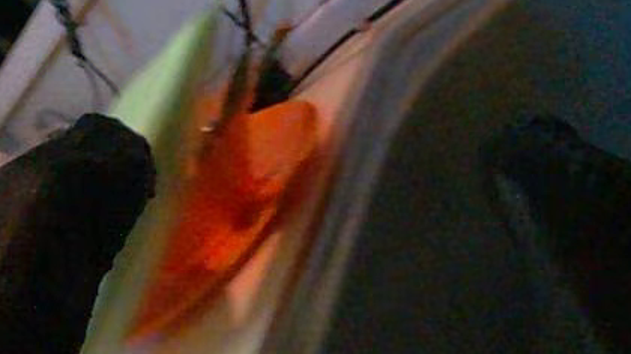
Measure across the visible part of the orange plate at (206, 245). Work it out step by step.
Real span ≈ 17.5 cm
Endpoints: (159, 330), (287, 101)
Apparent span = sqrt((287 - 159)^2 + (330 - 101)^2) = 262 px
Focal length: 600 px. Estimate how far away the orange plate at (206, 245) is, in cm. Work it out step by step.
Depth = focal length * real span / apparent span = 600 * 17.5 / 262 = 40.1 cm
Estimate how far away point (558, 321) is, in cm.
7.8
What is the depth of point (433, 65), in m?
0.355
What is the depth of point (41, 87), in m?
0.738
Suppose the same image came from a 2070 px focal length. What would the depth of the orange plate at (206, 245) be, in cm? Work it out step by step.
Depth = focal length * real span / apparent span = 2070 * 17.5 / 262 = 138.3 cm
